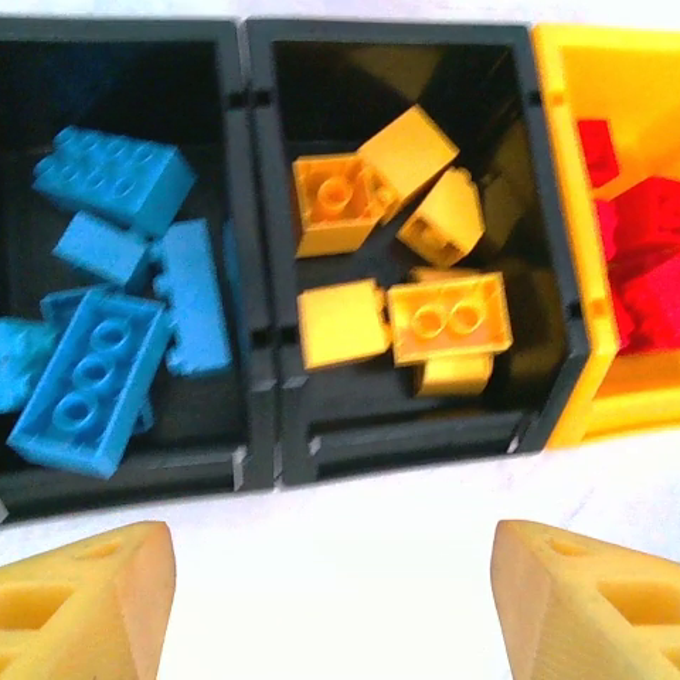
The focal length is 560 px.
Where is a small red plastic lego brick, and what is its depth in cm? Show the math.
Location: (595, 135)
Edge pixels: (591, 120), (606, 183)
Span in pixels = √((606 - 591)² + (183 - 120)²) = 65 px
Physical span ≈ 3.4 cm
Distance = focal length × physical span / span in pixels = 560 × 3.4 / 65 = 29.3 cm
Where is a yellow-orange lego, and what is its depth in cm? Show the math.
Location: (343, 329)
Edge pixels: (335, 284), (349, 361)
Span in pixels = √((349 - 335)² + (361 - 284)²) = 78 px
Physical span ≈ 3.4 cm
Distance = focal length × physical span / span in pixels = 560 × 3.4 / 78 = 24.4 cm
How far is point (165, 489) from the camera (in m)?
0.22
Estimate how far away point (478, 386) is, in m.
0.27
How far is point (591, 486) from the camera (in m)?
0.29
